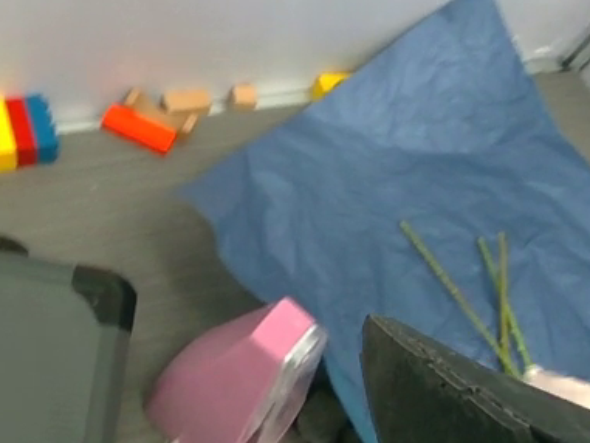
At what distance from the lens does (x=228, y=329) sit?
48.3 centimetres

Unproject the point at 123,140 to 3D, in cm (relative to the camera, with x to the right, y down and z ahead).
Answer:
(-18.2, -8.6, 69.1)

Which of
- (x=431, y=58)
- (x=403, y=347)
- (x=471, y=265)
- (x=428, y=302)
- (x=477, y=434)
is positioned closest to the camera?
(x=477, y=434)

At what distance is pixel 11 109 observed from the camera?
2.060ft

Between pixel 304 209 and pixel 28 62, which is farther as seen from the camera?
pixel 304 209

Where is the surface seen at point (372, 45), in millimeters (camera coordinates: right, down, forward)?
(86, -204, 810)

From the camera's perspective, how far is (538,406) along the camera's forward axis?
96 millimetres

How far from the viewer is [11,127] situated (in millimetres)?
618

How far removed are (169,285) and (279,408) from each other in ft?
0.68

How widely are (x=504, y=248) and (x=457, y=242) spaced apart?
0.171 feet

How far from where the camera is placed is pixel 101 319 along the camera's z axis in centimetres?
47.5

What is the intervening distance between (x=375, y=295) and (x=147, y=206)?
0.24 m

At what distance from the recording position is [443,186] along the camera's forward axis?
31.16 inches

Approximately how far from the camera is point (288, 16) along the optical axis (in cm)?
70.8

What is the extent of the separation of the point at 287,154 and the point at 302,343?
0.34m

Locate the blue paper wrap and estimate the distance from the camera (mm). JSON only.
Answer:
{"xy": [482, 208], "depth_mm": 792}

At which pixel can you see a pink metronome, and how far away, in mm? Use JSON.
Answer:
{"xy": [240, 394], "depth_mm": 444}

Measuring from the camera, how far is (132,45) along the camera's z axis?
2.120 feet

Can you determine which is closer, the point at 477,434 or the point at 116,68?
the point at 477,434
